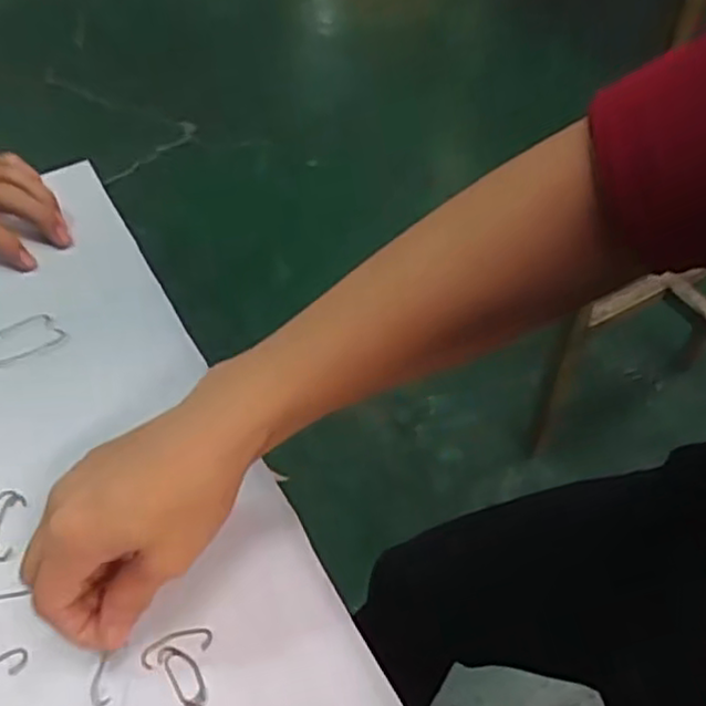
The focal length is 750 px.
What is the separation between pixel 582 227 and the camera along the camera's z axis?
323mm

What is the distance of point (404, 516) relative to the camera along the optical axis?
1.32 meters

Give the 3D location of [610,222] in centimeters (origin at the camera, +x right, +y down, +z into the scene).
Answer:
(10.8, -5.4, 31.9)

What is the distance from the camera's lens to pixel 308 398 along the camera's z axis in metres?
0.32

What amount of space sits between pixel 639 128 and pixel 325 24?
8.406ft

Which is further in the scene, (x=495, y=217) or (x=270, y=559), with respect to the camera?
(x=270, y=559)

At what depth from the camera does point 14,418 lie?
0.43m

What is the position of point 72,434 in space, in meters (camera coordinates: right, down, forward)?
(-0.160, 0.047, 0.425)

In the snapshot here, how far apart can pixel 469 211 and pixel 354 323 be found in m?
0.07

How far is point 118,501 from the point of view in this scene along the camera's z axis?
0.30 m

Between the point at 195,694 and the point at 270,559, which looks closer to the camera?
the point at 195,694

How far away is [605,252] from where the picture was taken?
1.064 feet

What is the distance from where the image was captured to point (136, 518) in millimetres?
299

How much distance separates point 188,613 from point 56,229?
0.29 metres

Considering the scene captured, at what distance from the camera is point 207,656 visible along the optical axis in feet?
1.13

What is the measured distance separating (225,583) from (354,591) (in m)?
0.98

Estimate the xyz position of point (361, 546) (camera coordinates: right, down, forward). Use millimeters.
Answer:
(15, 343, 1307)

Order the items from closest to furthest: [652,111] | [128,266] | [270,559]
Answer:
[652,111]
[270,559]
[128,266]

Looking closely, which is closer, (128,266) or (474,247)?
(474,247)

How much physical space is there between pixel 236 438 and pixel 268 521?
87 millimetres

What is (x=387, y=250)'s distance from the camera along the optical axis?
0.34m

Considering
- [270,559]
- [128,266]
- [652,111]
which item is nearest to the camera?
[652,111]

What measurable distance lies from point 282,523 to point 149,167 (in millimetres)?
1649
